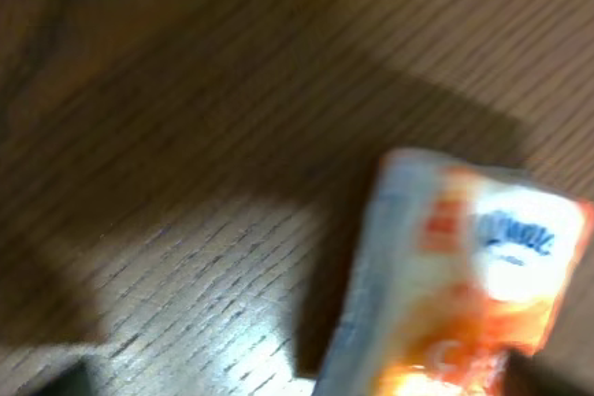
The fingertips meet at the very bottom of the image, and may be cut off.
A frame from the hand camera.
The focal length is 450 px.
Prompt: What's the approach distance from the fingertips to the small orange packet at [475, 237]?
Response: Along the gripper's pointing direction, the small orange packet at [475, 237] lies ahead of the fingertips by 0.9 centimetres.

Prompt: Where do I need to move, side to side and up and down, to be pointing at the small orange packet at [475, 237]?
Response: To line the gripper up with the small orange packet at [475, 237], it should move 3.8 centimetres to the right and 3.2 centimetres up.

